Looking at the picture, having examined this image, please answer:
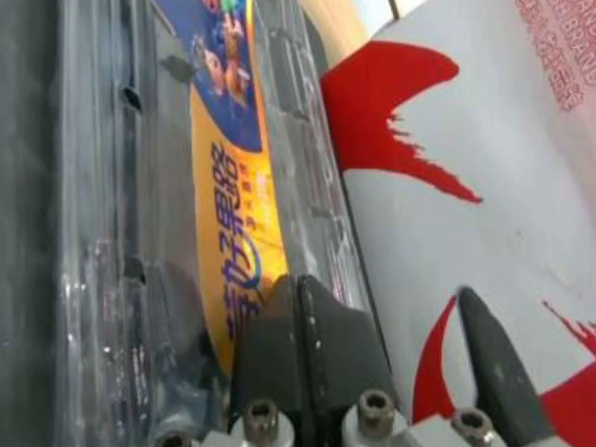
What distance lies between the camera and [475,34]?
0.317 m

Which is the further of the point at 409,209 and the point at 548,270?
the point at 409,209

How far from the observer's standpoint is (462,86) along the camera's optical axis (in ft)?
1.021

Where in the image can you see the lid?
(222, 117)

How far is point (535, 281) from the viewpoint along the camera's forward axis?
0.873ft

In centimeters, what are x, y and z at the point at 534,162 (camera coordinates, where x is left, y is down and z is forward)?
(-13.7, -2.6, 27.6)

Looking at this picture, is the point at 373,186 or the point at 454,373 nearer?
the point at 454,373

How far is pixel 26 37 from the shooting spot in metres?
0.125

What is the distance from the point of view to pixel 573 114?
0.884 ft

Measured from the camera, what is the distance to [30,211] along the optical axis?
10.8 cm

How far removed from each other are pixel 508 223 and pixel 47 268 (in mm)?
252

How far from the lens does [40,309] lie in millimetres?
103

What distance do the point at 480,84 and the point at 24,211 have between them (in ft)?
0.911

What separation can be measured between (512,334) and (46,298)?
0.819ft

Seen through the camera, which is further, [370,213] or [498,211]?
[370,213]

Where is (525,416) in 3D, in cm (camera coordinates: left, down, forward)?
(-8.5, 5.5, 17.3)

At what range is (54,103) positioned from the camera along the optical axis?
128 mm
